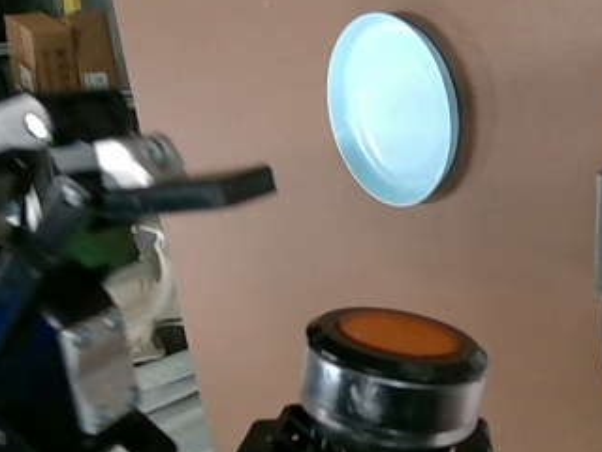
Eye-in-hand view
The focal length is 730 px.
Next: depth of the surface at (542, 155) minus depth of the surface at (375, 432). In mm, please.
Answer:
436 mm
Tell me the distance from the viewpoint to the surface at (8, 400). In mm, please.
Answer:
241 mm
What distance is the surface at (589, 422) from the camera at in mm?
Answer:
590 mm
